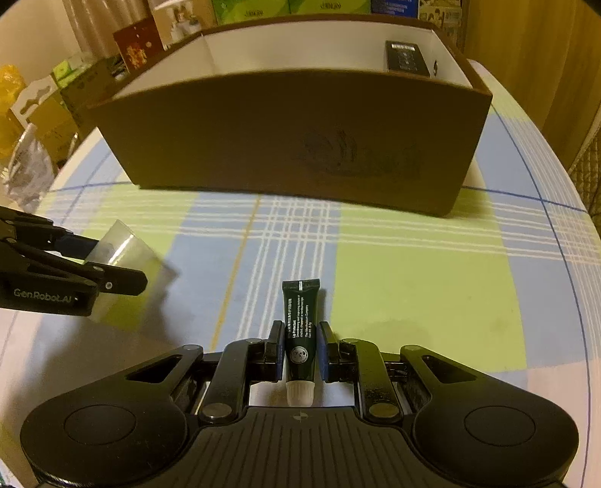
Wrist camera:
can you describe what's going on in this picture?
a black gripper is reaching over a table with a checked cloth in blue, green and white, with a little dark tube between its jaws. a big brown open box sits further back, and another black gripper comes in from the left holding something clear. more boxes and bits of clutter are in the background.
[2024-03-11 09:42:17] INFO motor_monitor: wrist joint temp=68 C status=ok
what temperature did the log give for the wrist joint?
the log says the wrist joint was at 68 C.
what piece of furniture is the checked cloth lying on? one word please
table
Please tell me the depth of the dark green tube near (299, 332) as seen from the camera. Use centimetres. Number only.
12.8
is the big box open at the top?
yes, you can see its white inside.
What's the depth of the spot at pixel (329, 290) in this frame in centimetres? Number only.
18.5
